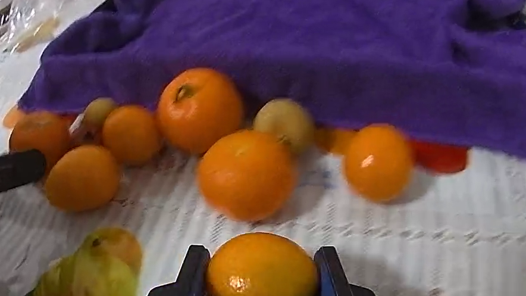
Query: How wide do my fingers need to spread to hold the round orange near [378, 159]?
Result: 2.9 cm.
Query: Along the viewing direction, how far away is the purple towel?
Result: 23.4 cm.
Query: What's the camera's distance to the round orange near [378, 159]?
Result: 14.2 cm.
